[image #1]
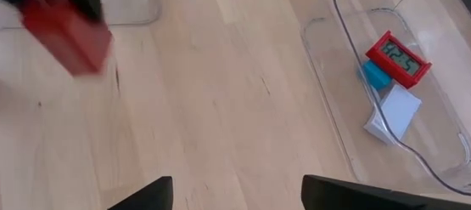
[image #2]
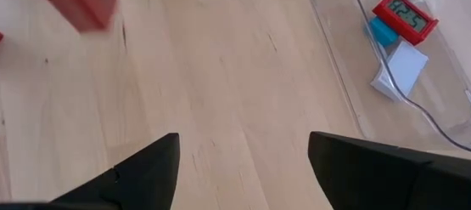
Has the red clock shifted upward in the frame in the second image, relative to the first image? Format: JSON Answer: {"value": "yes"}
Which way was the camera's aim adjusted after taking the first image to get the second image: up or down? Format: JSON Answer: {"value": "down"}
